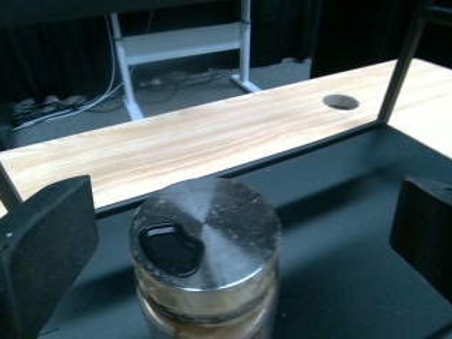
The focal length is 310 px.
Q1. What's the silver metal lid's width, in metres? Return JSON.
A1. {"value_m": 0.044}

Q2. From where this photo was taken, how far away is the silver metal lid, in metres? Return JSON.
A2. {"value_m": 0.093}

